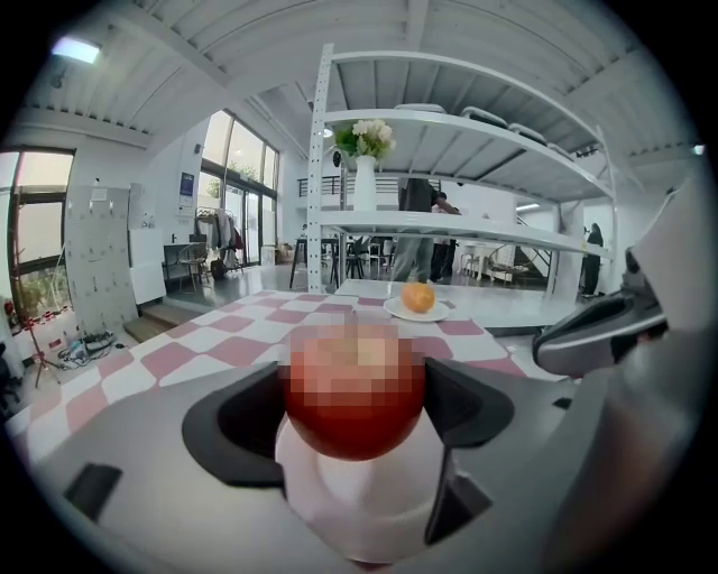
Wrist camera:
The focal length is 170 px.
(1) How far from the apple @ (356, 395) is point (260, 158)? A rough figure will do.
Solution: 6.3 metres
(2) How far off is point (248, 237) from point (407, 156)? A rough figure will do.
Solution: 4.7 metres
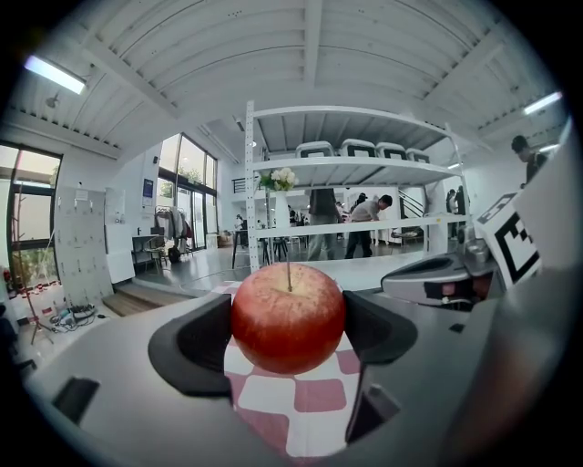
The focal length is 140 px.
(3) How far from point (185, 259) is the red apple @ (289, 318)? A rough figure will do.
Solution: 4.4 metres
(4) How far off is point (240, 257) from point (371, 130)? A rough figure will do.
Solution: 3.6 metres
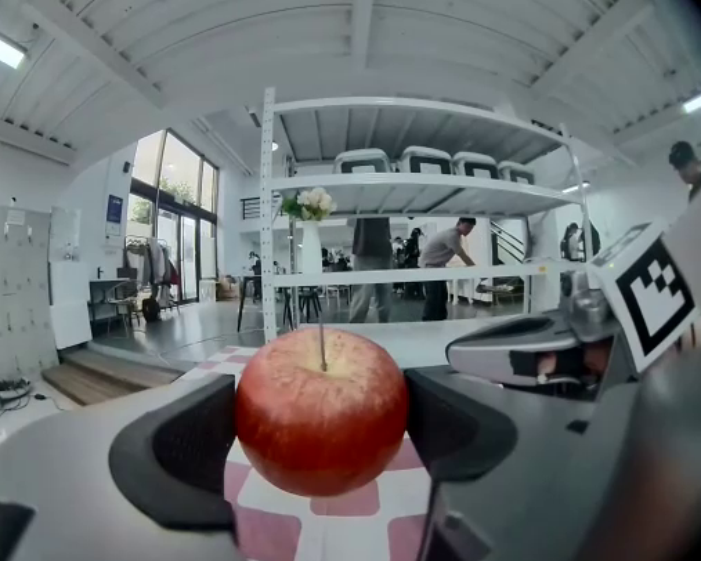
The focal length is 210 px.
(5) How far from point (459, 361) is point (465, 199)? A rough figure will do.
Solution: 1.3 metres
(6) How far off is the apple @ (322, 411) from point (210, 151)? A rough figure will do.
Solution: 6.8 metres
